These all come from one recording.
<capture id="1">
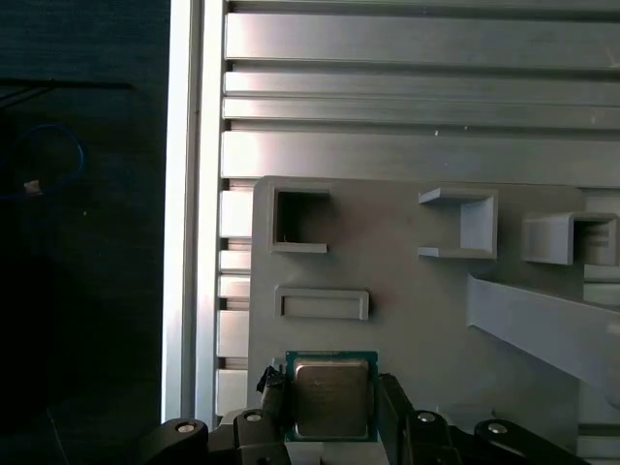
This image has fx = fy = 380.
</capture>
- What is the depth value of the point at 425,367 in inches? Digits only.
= 10
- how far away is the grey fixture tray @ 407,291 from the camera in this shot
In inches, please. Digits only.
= 10
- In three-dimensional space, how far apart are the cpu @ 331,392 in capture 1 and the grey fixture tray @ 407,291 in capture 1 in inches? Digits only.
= 5
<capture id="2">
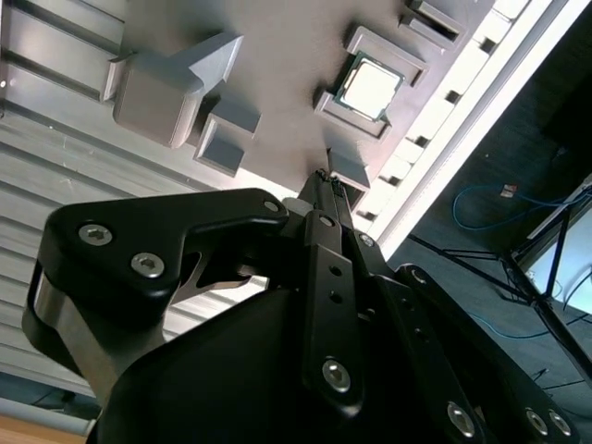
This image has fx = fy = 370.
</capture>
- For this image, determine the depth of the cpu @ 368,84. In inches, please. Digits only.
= 10
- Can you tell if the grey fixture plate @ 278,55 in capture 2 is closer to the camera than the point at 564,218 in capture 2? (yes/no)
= Yes.
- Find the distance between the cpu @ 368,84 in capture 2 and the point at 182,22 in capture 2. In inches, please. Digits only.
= 5
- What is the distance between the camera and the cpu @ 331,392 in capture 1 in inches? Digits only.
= 6
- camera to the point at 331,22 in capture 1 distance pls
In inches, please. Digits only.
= 10
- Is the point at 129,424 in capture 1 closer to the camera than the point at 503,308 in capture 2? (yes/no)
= Yes.
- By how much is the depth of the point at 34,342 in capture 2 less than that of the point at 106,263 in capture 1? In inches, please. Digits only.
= 40
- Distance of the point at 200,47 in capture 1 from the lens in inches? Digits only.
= 10
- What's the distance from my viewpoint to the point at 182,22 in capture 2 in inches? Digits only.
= 10
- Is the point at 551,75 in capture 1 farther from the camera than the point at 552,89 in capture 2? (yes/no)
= No.
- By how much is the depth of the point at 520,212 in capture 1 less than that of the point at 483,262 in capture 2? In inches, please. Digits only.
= 43
